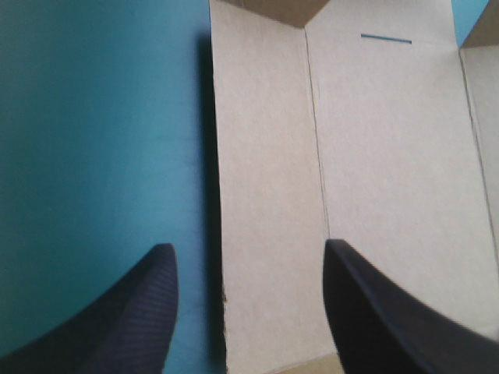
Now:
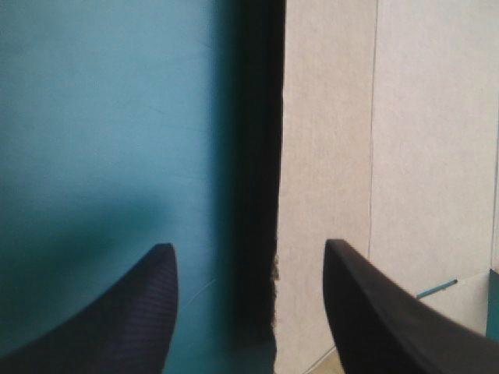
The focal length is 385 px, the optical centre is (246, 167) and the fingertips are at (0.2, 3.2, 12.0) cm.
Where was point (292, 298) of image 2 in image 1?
[241, 316]
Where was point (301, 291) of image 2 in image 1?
[249, 313]
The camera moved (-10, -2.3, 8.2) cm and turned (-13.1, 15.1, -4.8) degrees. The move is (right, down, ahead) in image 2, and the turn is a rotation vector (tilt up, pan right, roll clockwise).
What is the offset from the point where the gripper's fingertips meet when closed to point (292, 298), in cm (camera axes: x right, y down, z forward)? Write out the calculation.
Match in image 1: (241, 316)
Lens distortion: small
With the camera's turn undone = (241, 316) rotated by (13.1, -15.1, 4.8) degrees = (131, 220)
Shift in x = 131 − 292 = -161 px
Pixels from centre = 131 − 246 = -115 px
Depth = (focal length × move right − pixels from centre × move ahead) / shift = (385 × (-10) − (-115) × 8.2) / (-161) = (-3850 − (-943)) / (-161) = -2907 / (-161) = 18.1 cm
Right of the camera = (x − centre x) × depth / focal length = (292 − 246) × 18.1 / 385 = 2.2 cm
Down from the camera = (y − centre y) × depth / focal length = (298 − 167) × 18.1 / 385 = 6.2 cm
Offset = (right, down, depth) − fingertips = (2.2, 6.2, 18.1) − (0.2, 3.2, 12.0) = (2.0, 3.0, 6.1) cm
Between the fingers? no
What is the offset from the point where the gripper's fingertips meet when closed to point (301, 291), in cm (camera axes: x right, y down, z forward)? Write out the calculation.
Match in image 1: (249, 313)
Lens distortion: small
With the camera's turn undone = (249, 313) rotated by (13.1, -15.1, 4.8) degrees = (139, 217)
Shift in x = 139 − 301 = -162 px
Pixels from centre = 139 − 246 = -107 px
Depth = (focal length × move right − pixels from centre × move ahead) / shift = (385 × (-10) − (-107) × 8.2) / (-162) = (-3850 − (-877.4)) / (-162) = -2972.6 / (-162) = 18.3 cm
Right of the camera = (x − centre x) × depth / focal length = (301 − 246) × 18.3 / 385 = 2.6 cm
Down from the camera = (y − centre y) × depth / focal length = (291 − 167) × 18.3 / 385 = 5.9 cm
Offset = (right, down, depth) − fingertips = (2.6, 5.9, 18.3) − (0.2, 3.2, 12.0) = (2.4, 2.7, 6.3) cm
Between the fingers? no
